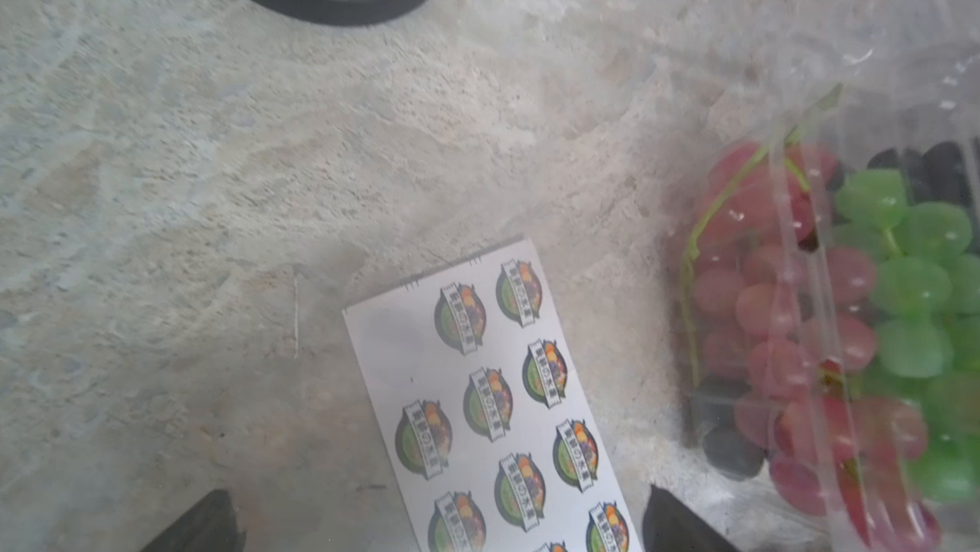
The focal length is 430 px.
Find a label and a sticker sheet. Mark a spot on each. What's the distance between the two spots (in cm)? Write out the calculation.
Label: at (508, 462), depth ≈ 14.3 cm
Sticker sheet: at (530, 542), depth ≈ 13.9 cm
Gap in the image plane ≈ 2.4 cm
Depth gap = 14.3 - 13.9 = 0.4 cm
Total distance = √(gap in the image plane² + depth gap²) = √(2.4² + 0.4²) = 2.4 cm
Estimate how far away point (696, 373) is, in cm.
16.6
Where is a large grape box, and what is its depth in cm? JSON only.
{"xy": [869, 253], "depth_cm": 14.9}
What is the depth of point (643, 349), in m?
0.170
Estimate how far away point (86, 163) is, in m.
0.120
